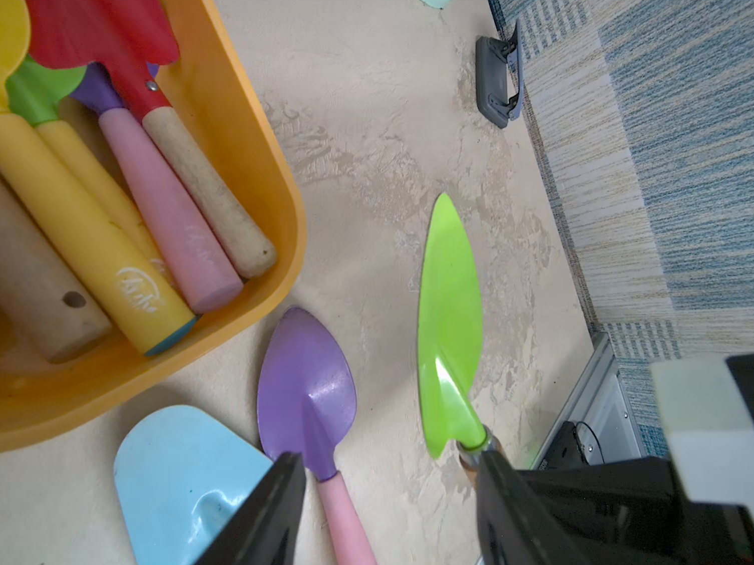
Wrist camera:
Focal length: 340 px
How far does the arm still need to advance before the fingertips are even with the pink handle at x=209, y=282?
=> Around 7.5 cm
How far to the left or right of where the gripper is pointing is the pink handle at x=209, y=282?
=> Left: 8.4 cm
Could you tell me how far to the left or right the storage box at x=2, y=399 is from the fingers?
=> Left: 15.8 cm
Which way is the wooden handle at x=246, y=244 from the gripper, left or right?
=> Left
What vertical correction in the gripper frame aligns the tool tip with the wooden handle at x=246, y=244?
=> Up: 2.5 cm
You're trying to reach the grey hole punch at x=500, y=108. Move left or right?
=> Right
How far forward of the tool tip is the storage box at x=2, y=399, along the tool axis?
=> Around 3.8 cm
